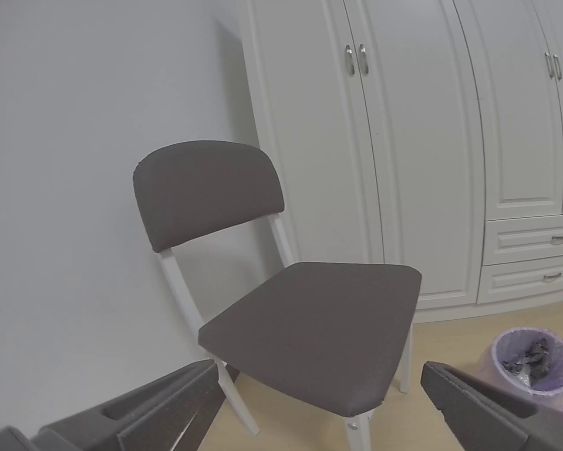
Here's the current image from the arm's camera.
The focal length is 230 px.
The distance from the camera to the point at (x=406, y=269) comes out to 18.1 in.
The distance from the camera to the point at (x=179, y=80) comes out to 30.7 in.
The distance from the camera to the point at (x=134, y=103) comes out to 23.8 in.
